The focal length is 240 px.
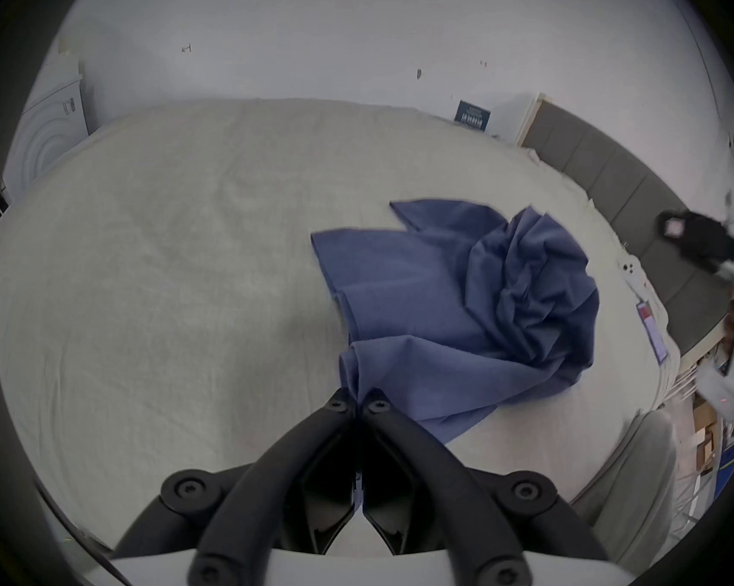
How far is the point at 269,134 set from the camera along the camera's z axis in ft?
1.282

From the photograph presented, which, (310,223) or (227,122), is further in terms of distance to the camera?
(227,122)

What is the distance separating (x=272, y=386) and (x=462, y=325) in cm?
16.5

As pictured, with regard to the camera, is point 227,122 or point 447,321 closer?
point 447,321

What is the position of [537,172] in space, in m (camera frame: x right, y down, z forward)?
(0.597, -0.411, 0.641)

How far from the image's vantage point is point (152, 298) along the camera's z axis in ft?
0.544

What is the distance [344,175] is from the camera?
0.333 metres

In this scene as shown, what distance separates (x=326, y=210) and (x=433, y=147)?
395 millimetres

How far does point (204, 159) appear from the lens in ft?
0.993

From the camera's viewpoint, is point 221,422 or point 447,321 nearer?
point 221,422

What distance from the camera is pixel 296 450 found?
63 mm

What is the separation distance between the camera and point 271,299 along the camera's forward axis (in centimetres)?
19.8

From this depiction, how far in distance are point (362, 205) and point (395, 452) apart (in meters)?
0.284

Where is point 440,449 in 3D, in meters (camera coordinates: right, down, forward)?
(0.024, 0.050, 0.065)

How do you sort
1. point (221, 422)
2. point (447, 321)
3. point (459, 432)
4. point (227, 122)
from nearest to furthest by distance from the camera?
point (221, 422), point (459, 432), point (447, 321), point (227, 122)

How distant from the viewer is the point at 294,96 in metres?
0.742

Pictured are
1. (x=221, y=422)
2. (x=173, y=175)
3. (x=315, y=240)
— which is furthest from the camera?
(x=173, y=175)

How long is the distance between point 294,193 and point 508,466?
14.69 inches

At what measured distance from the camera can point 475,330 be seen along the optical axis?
0.207 meters

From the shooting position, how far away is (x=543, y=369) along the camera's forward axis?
7.09 inches

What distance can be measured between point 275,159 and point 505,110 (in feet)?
3.903

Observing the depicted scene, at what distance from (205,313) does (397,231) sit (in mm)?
210
